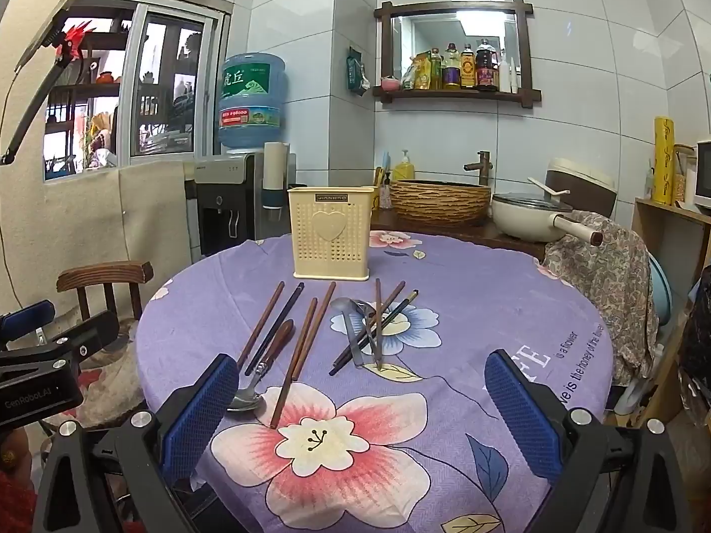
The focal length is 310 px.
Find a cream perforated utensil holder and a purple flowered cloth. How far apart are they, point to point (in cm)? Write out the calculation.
Cream perforated utensil holder: at (330, 219), depth ~ 49.9 cm
Purple flowered cloth: at (397, 472), depth ~ 17.6 cm
Difference in the image plane ~ 23.0 cm
Depth difference = 49.9 - 17.6 = 32.3 cm
Distance = sqrt(difference in the image plane**2 + depth difference**2) = sqrt(23.0**2 + 32.3**2) = 39.7 cm
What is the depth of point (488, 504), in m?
0.146
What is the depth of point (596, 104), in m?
0.911
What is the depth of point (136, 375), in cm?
38.5
